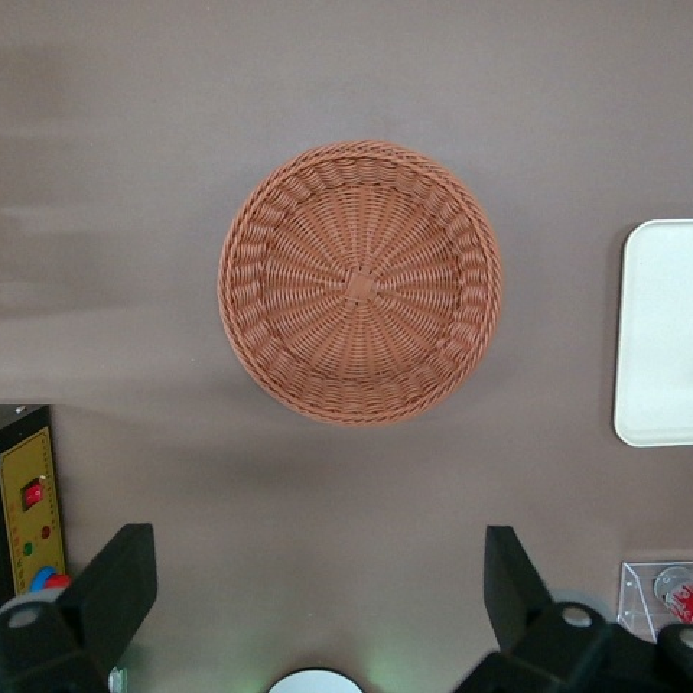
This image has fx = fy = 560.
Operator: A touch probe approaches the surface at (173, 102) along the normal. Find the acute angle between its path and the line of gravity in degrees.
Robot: 0
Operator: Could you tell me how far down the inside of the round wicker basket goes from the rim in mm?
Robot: 46
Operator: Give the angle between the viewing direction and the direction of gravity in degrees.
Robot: 10
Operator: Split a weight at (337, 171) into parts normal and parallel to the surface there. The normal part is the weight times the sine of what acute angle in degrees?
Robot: 32
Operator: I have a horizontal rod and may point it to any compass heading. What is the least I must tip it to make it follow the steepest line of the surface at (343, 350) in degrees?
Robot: 1
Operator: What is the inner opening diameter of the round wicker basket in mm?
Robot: 275
